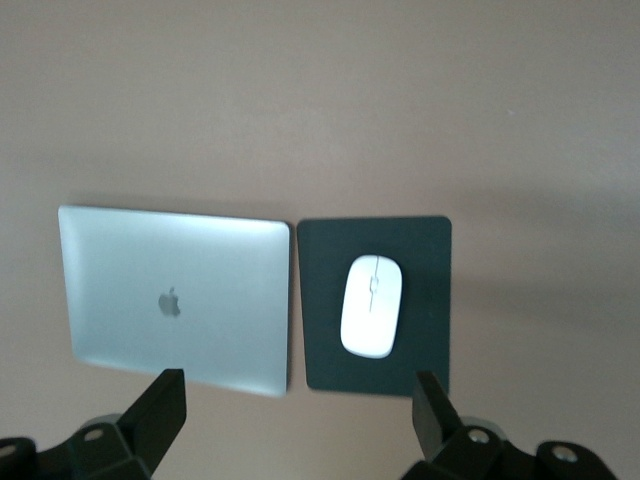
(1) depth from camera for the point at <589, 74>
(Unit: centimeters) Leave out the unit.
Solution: 34.7
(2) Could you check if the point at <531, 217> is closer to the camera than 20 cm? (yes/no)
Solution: No.
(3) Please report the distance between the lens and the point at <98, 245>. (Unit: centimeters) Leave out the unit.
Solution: 47.9
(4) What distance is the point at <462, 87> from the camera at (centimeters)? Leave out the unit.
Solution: 37.0
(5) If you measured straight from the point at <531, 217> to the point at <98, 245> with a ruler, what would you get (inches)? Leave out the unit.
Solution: 19.5
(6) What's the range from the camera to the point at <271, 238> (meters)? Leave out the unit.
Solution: 0.426
